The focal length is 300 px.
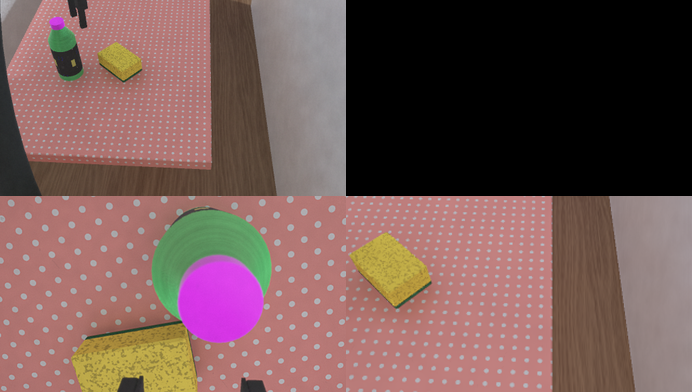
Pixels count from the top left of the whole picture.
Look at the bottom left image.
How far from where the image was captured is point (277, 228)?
0.242 metres

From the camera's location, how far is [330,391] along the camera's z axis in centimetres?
28.5

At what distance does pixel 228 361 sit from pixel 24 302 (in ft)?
0.640

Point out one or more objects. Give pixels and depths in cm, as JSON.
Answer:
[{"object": "bottle", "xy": [212, 280], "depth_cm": 10.1}, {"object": "sponge", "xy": [135, 358], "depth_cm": 24.2}]

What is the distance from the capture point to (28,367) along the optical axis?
0.968 feet

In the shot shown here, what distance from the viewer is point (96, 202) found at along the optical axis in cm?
24.5

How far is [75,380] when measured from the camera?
0.297 metres

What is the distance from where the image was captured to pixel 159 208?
0.243 metres

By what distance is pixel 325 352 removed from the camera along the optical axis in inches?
10.76

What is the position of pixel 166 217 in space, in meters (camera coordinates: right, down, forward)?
(-0.006, -0.063, 0.245)

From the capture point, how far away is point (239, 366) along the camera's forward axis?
0.283 metres

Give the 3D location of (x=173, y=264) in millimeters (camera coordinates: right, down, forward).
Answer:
(0, -13, 128)
